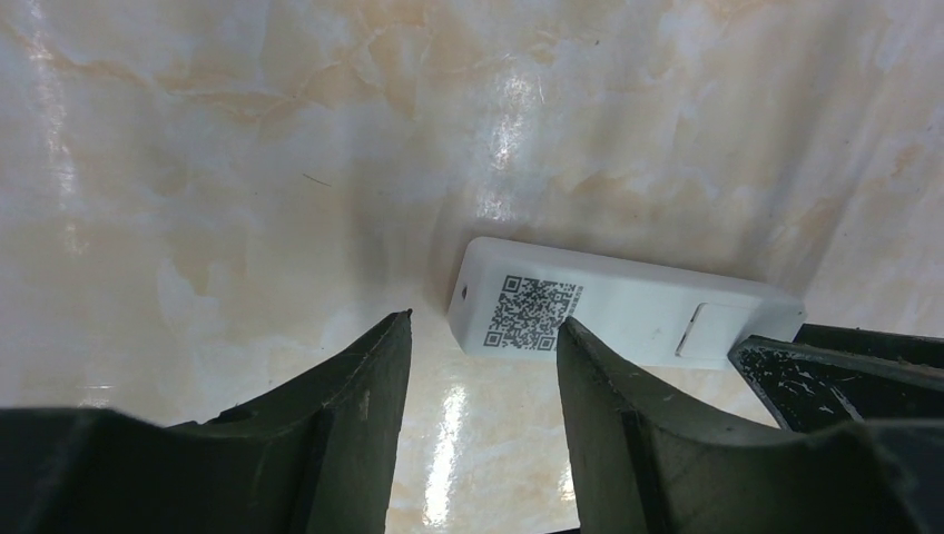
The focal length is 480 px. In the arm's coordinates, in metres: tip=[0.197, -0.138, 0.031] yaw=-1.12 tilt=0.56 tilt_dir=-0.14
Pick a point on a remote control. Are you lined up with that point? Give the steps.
Remote control: pixel (623, 312)
Where the gripper would land: (479, 328)
Gap right in the picture ≈ 0.053 m
Gap up in the picture ≈ -0.003 m
Picture right, in the arm's axes = (cos(yaw), sin(yaw)) = (cos(-1.12), sin(-1.12)) = (0.436, -0.900)
Picture up, in the arm's axes = (-sin(yaw), cos(yaw)) = (0.900, 0.436)
Move = gap right · picture right + gap up · picture up = 0.053 · (0.436, -0.900) + (-0.003) · (0.900, 0.436) = (0.020, -0.049) m
Goal = tip + move = (0.197, -0.138) + (0.020, -0.049) = (0.217, -0.187) m
Length of the move = √(0.020² + (-0.049)²) = 0.053 m
Lined up (within 0.02 m)? 0.053 ≥ 0.02, so no
